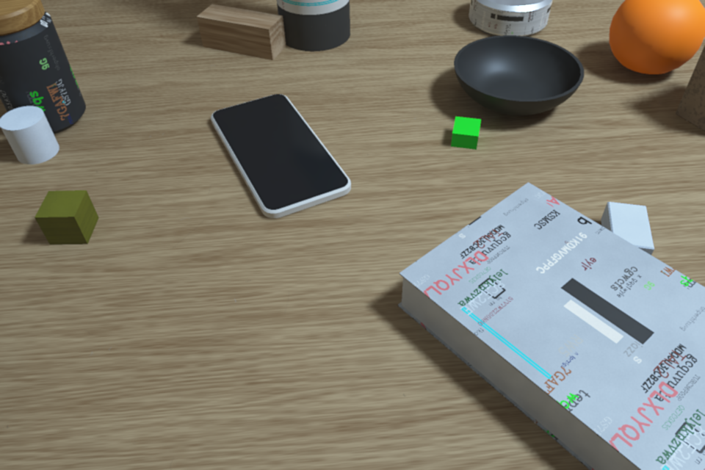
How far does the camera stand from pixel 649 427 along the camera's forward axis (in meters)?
0.29

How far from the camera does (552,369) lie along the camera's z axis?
1.039ft

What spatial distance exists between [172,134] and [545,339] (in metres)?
0.36

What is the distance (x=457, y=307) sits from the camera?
1.137 feet

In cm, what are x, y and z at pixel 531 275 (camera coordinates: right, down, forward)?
(10.8, 2.5, 36.2)

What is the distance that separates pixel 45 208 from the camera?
0.42 metres

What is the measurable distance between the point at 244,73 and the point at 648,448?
0.48m

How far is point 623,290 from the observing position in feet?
1.16

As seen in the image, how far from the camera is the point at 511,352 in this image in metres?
0.33

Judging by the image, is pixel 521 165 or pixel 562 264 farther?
pixel 521 165

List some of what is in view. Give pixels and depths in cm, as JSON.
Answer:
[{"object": "phone", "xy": [279, 156], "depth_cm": 48.8}, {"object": "block", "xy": [241, 31], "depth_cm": 60.3}]

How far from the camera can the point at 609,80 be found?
57.2 cm

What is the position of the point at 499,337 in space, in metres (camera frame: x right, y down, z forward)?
(0.082, 0.057, 0.331)

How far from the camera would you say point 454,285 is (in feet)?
1.18

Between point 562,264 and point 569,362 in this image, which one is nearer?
point 569,362

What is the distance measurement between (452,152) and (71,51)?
0.42 m

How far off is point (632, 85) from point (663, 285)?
28.3 centimetres

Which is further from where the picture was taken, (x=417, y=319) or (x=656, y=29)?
(x=656, y=29)
